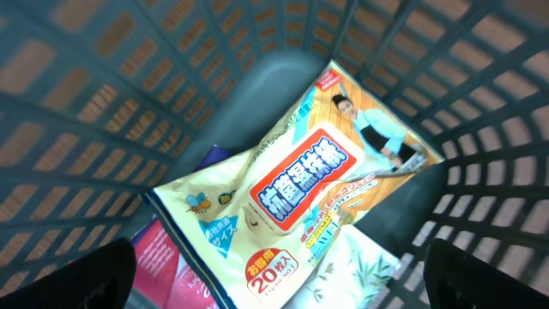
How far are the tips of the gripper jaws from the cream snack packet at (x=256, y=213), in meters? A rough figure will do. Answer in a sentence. The straight-line distance between the gripper tips and the cream snack packet at (x=256, y=213) is 0.12 m.
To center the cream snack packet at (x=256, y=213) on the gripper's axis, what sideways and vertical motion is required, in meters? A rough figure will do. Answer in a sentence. To center the cream snack packet at (x=256, y=213) on the tool axis, the gripper moves 0.01 m left and 0.06 m down.
